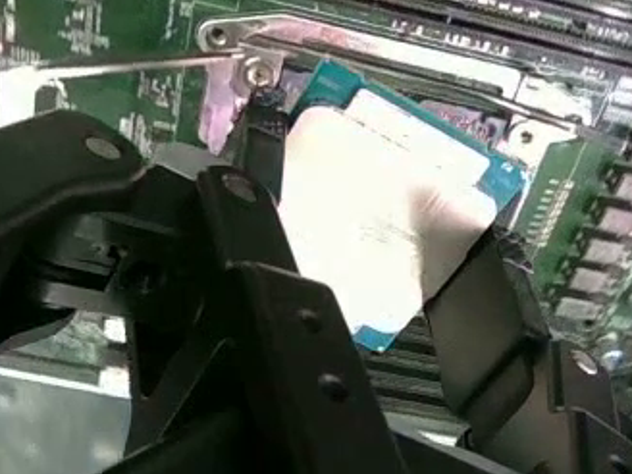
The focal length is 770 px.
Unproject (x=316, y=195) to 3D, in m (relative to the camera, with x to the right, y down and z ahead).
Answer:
(0.000, -0.008, 0.144)

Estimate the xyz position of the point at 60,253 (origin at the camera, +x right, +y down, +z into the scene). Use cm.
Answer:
(-3.4, 0.2, 10.1)

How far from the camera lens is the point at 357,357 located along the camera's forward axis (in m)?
0.084

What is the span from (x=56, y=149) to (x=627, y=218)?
161mm

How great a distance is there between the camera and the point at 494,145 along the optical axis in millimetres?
200

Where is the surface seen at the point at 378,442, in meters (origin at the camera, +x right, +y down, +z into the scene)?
(0.006, 0.020, 0.073)

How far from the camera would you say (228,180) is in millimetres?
111

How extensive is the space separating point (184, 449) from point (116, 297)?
0.125ft

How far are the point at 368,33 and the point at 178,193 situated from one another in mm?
93

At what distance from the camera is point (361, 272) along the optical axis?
0.153 metres

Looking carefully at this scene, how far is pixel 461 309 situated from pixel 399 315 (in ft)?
0.056

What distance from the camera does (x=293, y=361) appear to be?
78 mm

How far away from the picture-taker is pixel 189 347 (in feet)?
0.315

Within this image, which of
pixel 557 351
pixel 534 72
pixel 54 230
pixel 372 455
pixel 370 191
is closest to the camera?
pixel 372 455

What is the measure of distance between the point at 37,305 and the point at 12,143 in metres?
0.021

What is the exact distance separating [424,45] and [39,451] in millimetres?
158

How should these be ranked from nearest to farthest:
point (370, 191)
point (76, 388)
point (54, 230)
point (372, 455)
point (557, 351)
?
1. point (372, 455)
2. point (54, 230)
3. point (557, 351)
4. point (370, 191)
5. point (76, 388)

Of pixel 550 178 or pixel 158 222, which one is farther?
pixel 550 178

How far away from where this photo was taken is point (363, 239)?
0.489ft

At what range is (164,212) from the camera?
10.7 cm

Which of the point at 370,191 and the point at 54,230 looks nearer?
the point at 54,230

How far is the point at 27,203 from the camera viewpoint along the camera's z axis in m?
0.087

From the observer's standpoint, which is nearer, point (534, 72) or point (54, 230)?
point (54, 230)
